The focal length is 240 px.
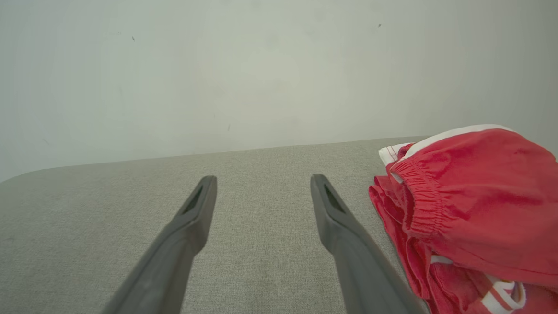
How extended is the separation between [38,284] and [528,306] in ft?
1.428

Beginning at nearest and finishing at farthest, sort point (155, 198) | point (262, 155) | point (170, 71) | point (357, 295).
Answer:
point (357, 295) → point (155, 198) → point (262, 155) → point (170, 71)

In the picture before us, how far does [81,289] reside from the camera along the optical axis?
210mm

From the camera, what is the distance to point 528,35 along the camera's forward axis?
0.538 metres

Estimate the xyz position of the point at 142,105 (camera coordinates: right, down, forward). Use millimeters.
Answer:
(-364, -137, 622)

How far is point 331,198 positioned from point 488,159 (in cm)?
19.8

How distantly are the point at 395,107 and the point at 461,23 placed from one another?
0.704 feet

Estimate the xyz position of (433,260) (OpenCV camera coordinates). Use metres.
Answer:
(0.129, 0.086, 0.190)

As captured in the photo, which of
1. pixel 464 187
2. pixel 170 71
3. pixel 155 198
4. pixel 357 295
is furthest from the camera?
pixel 170 71

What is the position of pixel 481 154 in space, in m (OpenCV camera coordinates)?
(0.181, -0.003, 0.211)

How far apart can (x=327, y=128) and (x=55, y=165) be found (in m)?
0.842

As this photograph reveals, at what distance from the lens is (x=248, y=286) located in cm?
20.1

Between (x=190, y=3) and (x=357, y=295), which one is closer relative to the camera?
(x=357, y=295)

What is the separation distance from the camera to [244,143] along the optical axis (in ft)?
2.172

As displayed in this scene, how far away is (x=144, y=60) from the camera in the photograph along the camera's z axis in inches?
22.70

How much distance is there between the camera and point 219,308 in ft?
0.612

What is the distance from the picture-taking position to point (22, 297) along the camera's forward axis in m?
0.205

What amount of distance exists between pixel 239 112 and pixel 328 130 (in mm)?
240

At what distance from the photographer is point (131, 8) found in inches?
20.97

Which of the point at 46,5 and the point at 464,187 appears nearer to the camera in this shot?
the point at 464,187

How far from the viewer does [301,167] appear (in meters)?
0.377

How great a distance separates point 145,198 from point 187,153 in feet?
1.178

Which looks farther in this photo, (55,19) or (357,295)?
(55,19)
